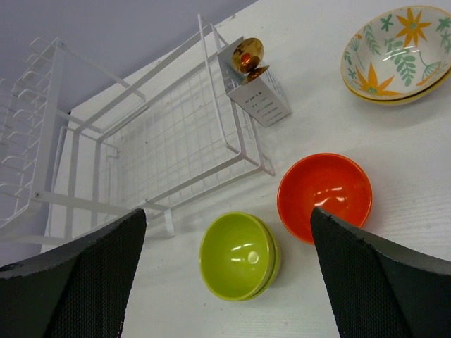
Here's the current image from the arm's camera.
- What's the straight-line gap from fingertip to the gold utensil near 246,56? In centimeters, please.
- 21.2 cm
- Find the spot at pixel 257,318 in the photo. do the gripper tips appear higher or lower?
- higher
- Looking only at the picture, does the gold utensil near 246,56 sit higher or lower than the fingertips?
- higher
